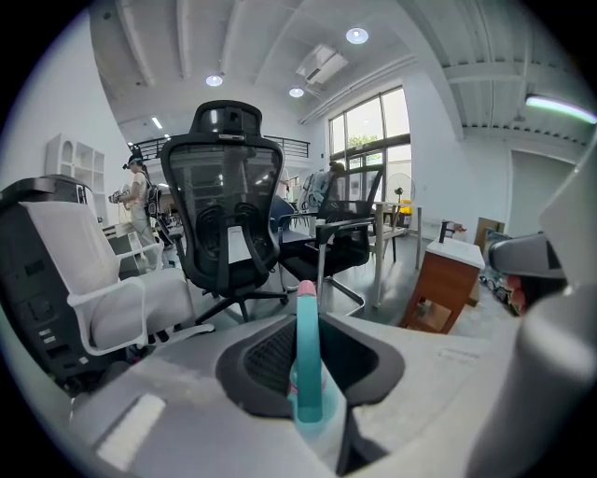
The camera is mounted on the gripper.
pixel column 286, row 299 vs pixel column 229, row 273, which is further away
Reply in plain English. Between pixel column 286, row 299 and pixel column 229, row 273, the object deeper in the scene is pixel column 286, row 299.
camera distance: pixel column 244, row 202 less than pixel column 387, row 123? Yes.
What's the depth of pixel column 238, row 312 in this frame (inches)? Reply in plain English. Pixel column 238, row 312 is at a depth of 36.8 inches.
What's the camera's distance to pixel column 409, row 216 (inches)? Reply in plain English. Pixel column 409, row 216 is at a depth of 116.7 inches.
